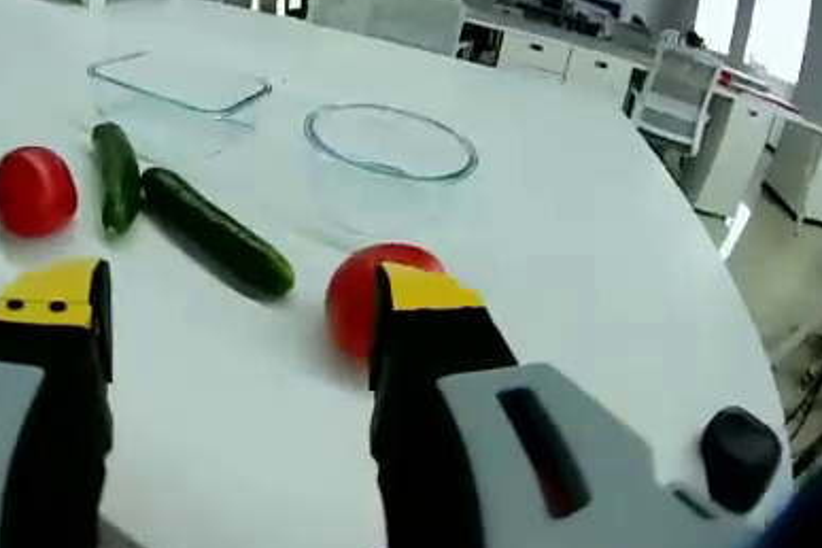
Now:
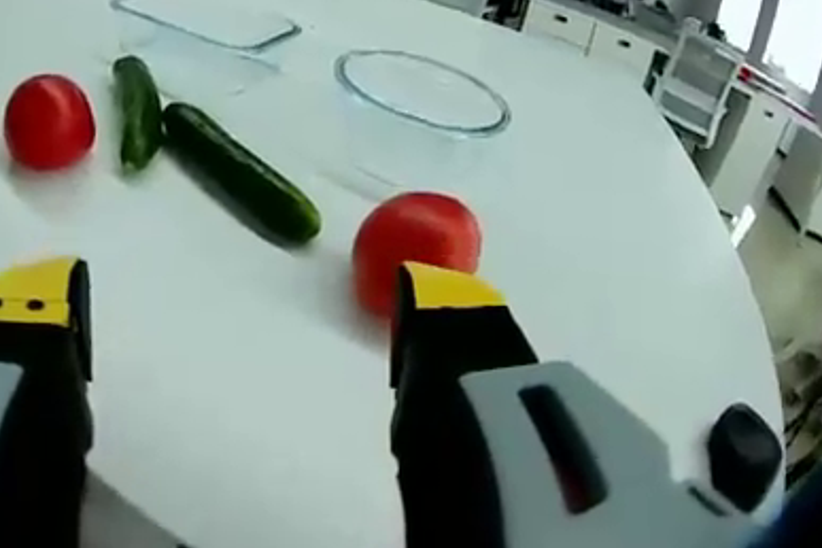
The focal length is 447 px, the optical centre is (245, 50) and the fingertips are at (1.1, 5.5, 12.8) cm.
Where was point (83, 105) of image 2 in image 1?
[65, 174]
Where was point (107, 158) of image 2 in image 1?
[90, 224]
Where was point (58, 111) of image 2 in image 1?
[42, 182]
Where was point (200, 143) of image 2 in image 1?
[178, 206]
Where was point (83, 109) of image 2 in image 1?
[65, 178]
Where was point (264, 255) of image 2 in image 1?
[242, 311]
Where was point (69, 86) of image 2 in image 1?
[50, 156]
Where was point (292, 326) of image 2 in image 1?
[270, 375]
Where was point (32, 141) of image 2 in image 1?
[19, 210]
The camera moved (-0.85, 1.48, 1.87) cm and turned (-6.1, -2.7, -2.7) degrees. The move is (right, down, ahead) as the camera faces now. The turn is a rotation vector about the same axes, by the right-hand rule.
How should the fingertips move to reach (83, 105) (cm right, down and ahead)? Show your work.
Same point in image 1: (65, 174)
Lens distortion: too large to triangulate
Estimated depth ~ 29.6 cm
Right of the camera ~ -11.3 cm
Down from the camera ~ 3.8 cm
From the fingertips = (right, down, depth) - fingertips = (-11.3, 3.8, 29.6) - (1.1, 5.5, 12.8) = (-12.4, -1.7, 16.8) cm
If I closed now, would that point be between the fingertips? no
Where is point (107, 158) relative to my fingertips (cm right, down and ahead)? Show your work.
Same point in image 1: (90, 224)
Lens distortion: too large to triangulate
Estimated depth ~ 31.2 cm
Right of the camera ~ -10.2 cm
Down from the camera ~ 8.0 cm
From the fingertips = (right, down, depth) - fingertips = (-10.2, 8.0, 31.2) - (1.1, 5.5, 12.8) = (-11.3, 2.5, 18.4) cm
If I closed now, would that point be between the fingertips? no
